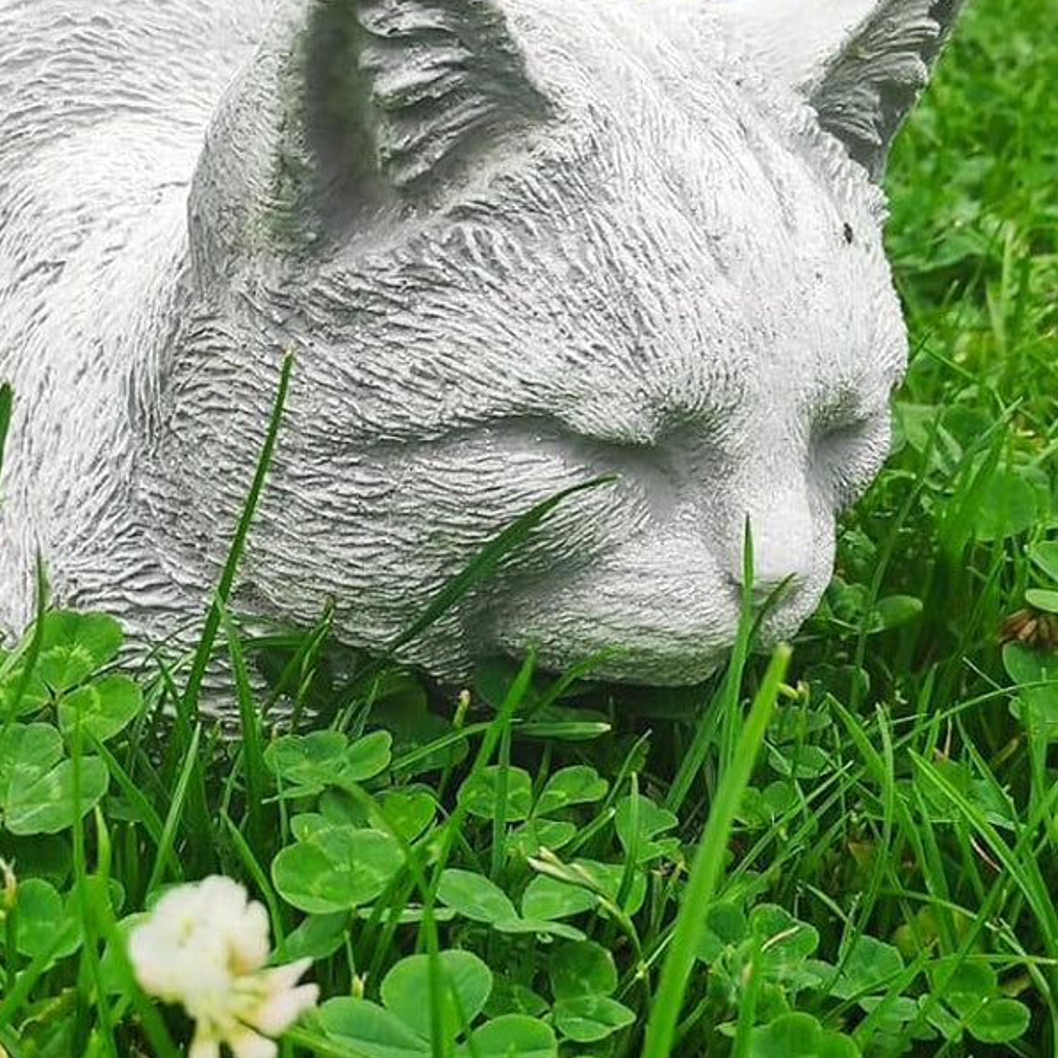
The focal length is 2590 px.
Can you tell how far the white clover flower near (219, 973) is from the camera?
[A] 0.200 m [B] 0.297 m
B
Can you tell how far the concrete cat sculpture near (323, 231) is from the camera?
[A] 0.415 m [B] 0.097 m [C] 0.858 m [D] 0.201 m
A
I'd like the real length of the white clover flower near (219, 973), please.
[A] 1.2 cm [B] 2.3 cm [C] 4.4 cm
B
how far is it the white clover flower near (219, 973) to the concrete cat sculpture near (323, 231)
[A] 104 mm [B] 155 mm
B
